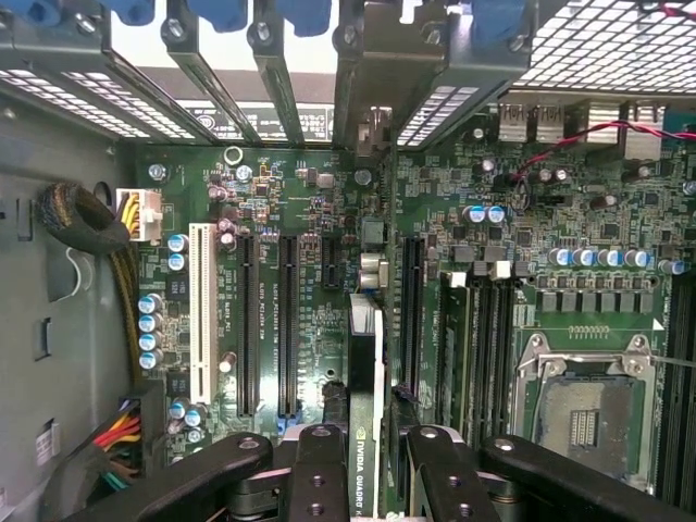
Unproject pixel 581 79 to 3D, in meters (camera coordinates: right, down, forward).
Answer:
(0.091, -0.072, 0.164)

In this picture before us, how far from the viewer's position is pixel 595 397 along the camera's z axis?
22.5 cm

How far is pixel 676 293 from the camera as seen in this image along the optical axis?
0.22 meters

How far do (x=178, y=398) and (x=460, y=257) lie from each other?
0.16 m

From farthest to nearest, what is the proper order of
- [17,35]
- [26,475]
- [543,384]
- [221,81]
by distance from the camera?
[543,384], [26,475], [221,81], [17,35]

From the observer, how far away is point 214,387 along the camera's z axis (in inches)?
8.21

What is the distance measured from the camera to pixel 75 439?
172 mm

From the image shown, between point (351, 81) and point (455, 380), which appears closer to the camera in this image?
point (351, 81)

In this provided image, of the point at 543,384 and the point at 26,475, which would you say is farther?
the point at 543,384

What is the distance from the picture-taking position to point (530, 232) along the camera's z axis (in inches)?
8.57

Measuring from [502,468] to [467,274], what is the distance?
0.12 m

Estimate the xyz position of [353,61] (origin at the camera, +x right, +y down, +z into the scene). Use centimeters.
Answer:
(0.2, -5.1, 10.6)

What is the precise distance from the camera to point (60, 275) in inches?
6.36

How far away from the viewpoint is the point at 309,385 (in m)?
0.22

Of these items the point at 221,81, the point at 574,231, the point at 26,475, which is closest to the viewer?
the point at 221,81

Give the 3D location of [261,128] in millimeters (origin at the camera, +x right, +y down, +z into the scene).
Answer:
(-35, -57, 177)

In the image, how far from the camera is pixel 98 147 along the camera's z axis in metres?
0.18

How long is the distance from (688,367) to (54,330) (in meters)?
0.30

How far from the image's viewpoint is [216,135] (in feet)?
0.62

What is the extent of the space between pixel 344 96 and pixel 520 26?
0.178ft

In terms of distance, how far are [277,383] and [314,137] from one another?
0.398 ft

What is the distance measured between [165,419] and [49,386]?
0.07 meters
